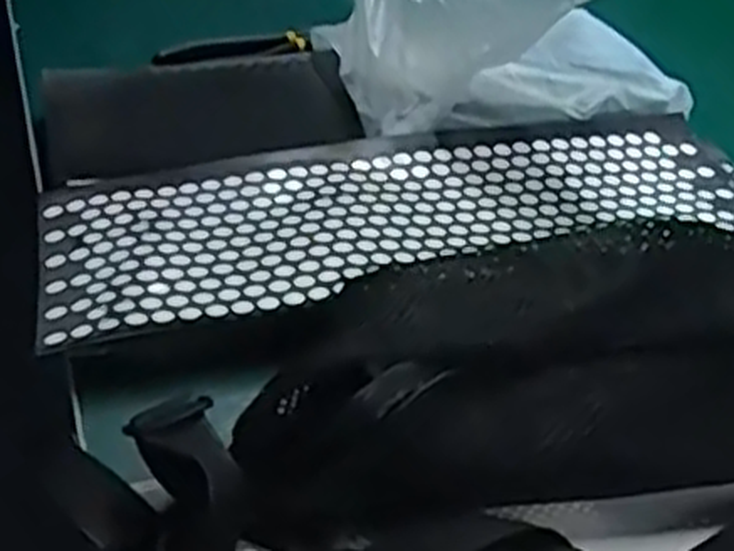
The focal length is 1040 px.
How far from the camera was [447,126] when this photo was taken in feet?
1.902

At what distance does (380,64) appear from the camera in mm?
586

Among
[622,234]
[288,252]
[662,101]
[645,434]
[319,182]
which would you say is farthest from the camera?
[662,101]

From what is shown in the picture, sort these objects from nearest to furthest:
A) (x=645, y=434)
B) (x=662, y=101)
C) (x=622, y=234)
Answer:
(x=645, y=434)
(x=622, y=234)
(x=662, y=101)

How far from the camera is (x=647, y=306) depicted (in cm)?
40.5

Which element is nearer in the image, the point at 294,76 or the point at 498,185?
the point at 498,185

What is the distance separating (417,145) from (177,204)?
0.135 m

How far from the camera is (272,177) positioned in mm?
546

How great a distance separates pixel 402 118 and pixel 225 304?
0.566 ft

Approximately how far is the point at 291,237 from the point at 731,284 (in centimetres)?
20.4

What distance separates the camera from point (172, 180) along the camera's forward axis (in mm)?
544

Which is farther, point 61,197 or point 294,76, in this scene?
point 294,76

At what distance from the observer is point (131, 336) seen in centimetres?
45.1

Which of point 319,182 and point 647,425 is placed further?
point 319,182

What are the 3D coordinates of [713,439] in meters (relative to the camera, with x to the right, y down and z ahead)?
(0.131, 0.062, 0.393)

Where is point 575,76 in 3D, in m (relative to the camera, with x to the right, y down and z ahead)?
(0.129, -0.123, 0.642)

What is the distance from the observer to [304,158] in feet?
1.845

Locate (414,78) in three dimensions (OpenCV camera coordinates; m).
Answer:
(0.027, -0.112, 0.588)

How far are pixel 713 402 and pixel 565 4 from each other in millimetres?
217

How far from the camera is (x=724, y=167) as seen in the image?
597 millimetres

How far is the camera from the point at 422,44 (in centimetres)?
58.5

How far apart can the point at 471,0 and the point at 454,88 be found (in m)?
0.047

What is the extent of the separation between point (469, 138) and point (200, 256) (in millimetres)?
174
